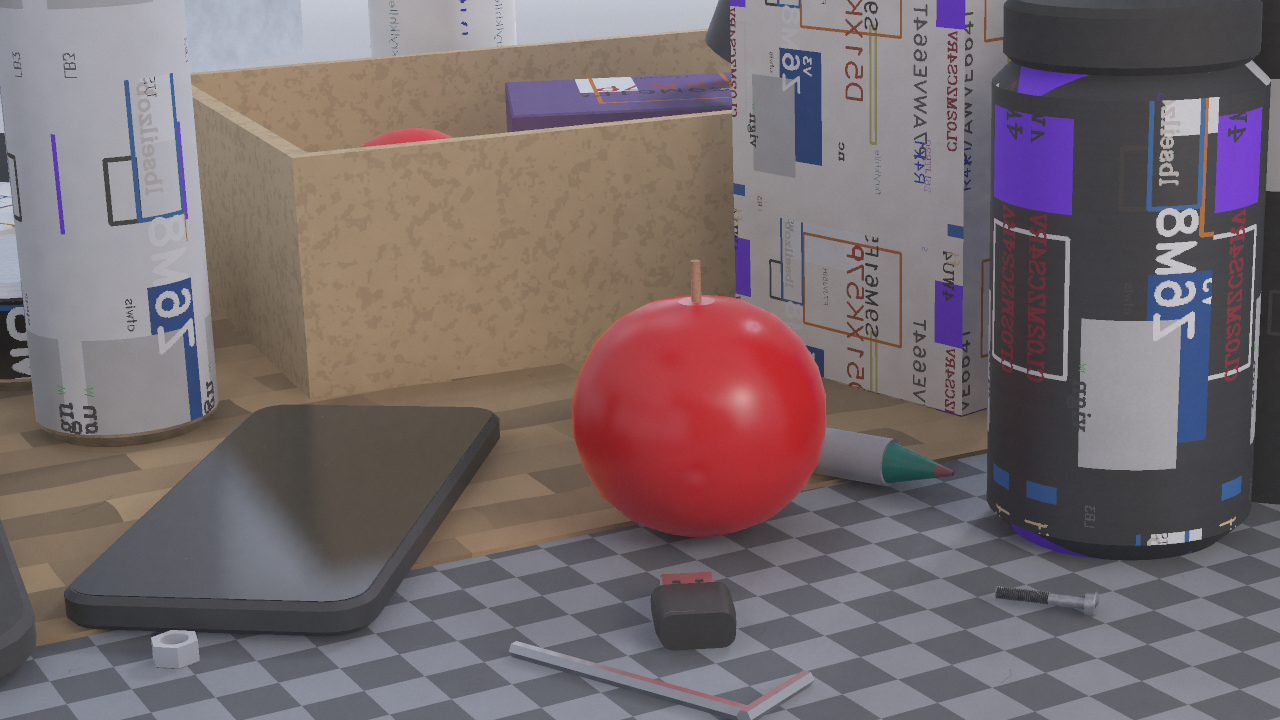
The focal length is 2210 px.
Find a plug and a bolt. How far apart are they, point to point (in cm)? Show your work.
Plug: at (693, 612), depth ≈ 48.4 cm
Bolt: at (1052, 598), depth ≈ 49.9 cm
Gap in the image plane ≈ 8.1 cm
Depth gap = 49.9 - 48.4 = 1.5 cm
Total distance = sqrt(gap in the image plane^2 + depth gap^2) = sqrt(8.1^2 + 1.5^2) = 8.2 cm
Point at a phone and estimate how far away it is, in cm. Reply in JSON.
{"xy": [290, 523], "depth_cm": 54.6}
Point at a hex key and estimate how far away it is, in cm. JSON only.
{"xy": [663, 687], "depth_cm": 46.0}
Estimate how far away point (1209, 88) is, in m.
0.498
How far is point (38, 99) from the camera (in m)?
0.608
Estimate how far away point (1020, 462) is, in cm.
53.3
